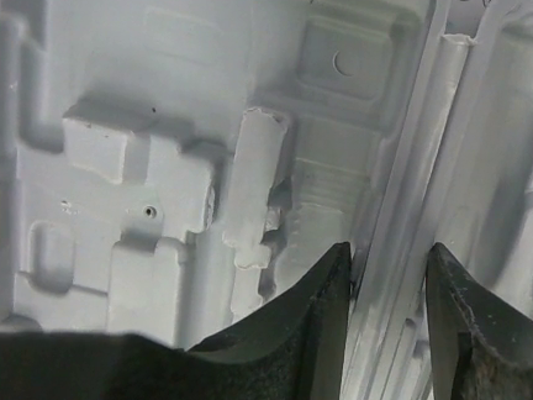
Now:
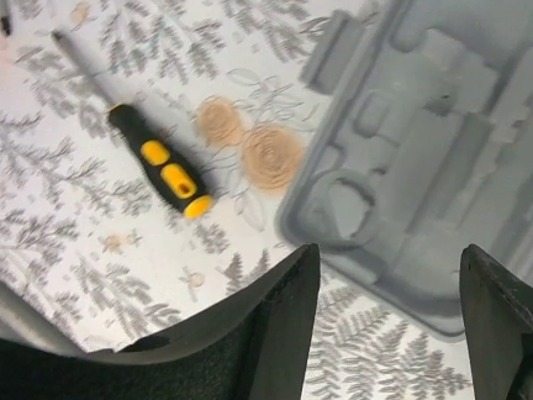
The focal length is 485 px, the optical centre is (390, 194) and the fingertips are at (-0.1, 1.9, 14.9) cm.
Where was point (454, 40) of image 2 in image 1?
[111, 129]
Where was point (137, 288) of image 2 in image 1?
out of view
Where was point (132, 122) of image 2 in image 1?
out of view
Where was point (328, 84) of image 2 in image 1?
out of view
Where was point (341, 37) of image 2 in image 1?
out of view
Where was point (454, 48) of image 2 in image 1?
[118, 144]
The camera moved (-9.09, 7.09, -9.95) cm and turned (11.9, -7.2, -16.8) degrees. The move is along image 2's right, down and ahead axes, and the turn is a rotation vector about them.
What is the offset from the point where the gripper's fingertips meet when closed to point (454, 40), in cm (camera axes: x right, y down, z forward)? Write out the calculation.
In image 1: (111, 129)
Lens distortion: small
Without the rotation = (111, 129) rotated by (-11.9, 7.2, 16.8) degrees = (205, 166)
Disparity in x = 205 - 454 = -249 px
Pixels from centre = 205 - 390 = -185 px
Depth = (focal length * move right - pixels from centre * move ahead) / disparity = (485 * (-9.09) - (-185) * (-9.95)) / (-249) = (-4408.65 - 1840.75) / (-249) = -6249.4 / (-249) = 25.1 cm
Right of the camera = (x - centre x) * depth / focal length = (454 - 390) * 25.1 / 485 = 3.3 cm
Down from the camera = (y - centre y) * depth / focal length = (40 - 194) * 25.1 / 485 = -8.0 cm
From the fingertips = (right, down, depth) - fingertips = (3.3, -8.0, 25.1) - (-0.1, 1.9, 14.9) = (3.4, -9.9, 10.2) cm
Between the fingers? no
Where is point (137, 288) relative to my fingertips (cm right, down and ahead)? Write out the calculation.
In image 1: out of view, so can't triangulate
Depth: about 30.6 cm
Right of the camera: about -16.1 cm
Down from the camera: about 6.0 cm
From the fingertips = (right, down, depth) - fingertips = (-16.1, 6.0, 30.6) - (-0.1, 1.9, 14.9) = (-16.0, 4.1, 15.7) cm
Between the fingers? no
